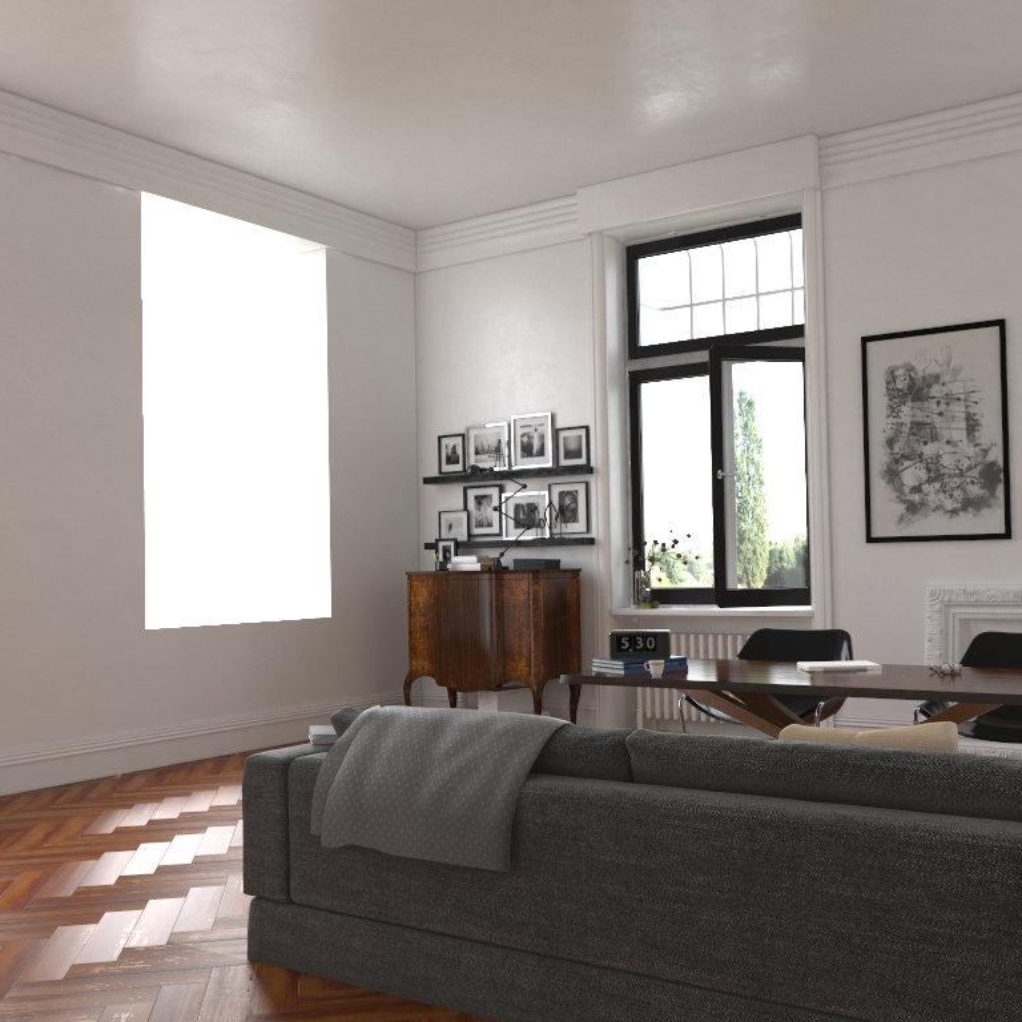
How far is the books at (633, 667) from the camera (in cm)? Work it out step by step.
Endpoints: (591, 669), (687, 665)
Actual span: about 43.1 cm
Span in the image = sqrt((687 - 591)^2 + (669 - 665)^2) = 96 px
Focal length: about 1180 px
Distance from the camera = focal length * actual span / span in the image = 1180 * 43.1 / 96 = 529.8 cm
